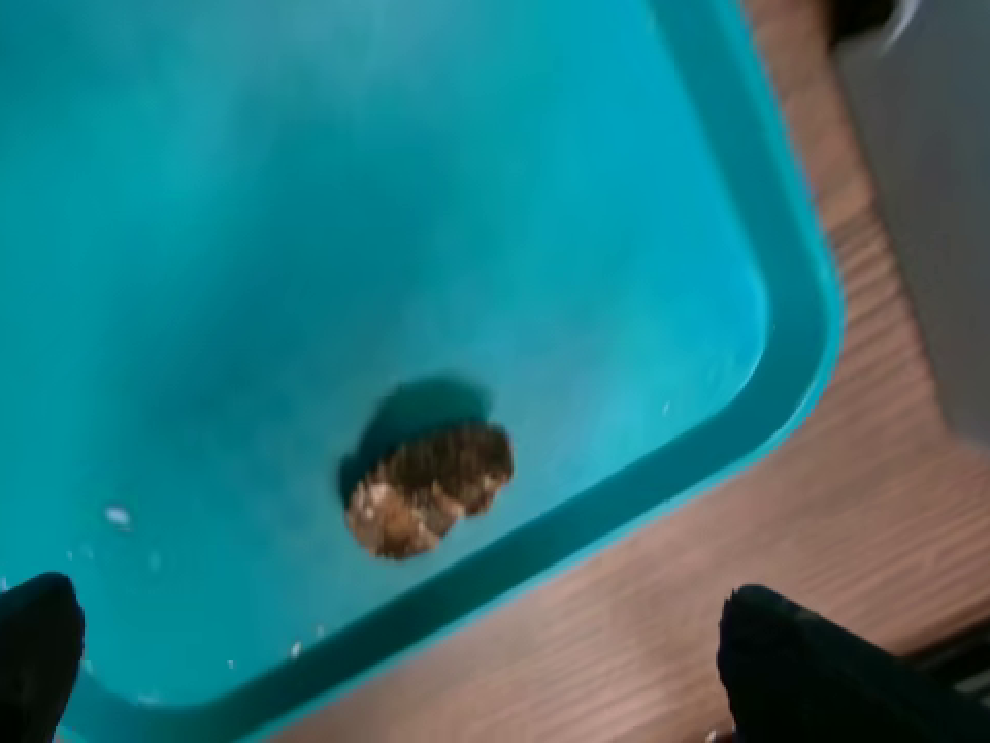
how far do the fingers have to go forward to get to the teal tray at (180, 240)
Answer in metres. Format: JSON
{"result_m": 0.12}
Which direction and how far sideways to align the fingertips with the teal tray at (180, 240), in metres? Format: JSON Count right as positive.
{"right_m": -0.07}
